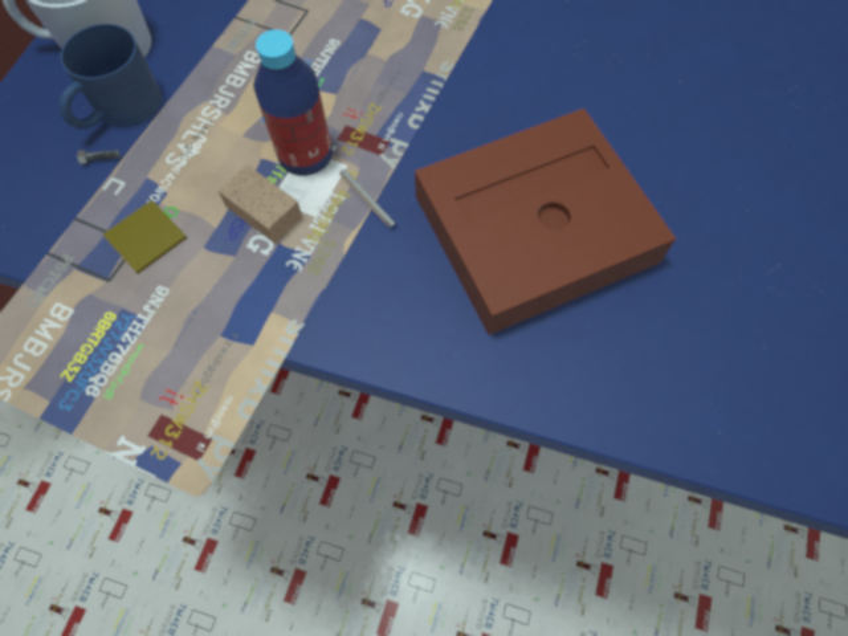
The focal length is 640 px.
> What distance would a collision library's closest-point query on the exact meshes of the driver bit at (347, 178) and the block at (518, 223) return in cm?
2.9
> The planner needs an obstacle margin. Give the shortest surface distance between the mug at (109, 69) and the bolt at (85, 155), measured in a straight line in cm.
2.1
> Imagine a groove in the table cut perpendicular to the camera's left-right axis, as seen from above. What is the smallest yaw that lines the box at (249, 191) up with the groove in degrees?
50
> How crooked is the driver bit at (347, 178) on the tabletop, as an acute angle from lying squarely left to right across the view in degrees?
51
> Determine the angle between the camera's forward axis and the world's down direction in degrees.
24
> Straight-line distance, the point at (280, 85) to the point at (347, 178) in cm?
11.7
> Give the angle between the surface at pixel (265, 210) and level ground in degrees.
0
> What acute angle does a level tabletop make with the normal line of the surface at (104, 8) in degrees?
2
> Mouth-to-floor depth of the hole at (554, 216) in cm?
1.0
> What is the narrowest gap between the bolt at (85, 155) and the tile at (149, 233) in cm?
6.6
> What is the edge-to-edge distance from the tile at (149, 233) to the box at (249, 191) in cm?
4.7
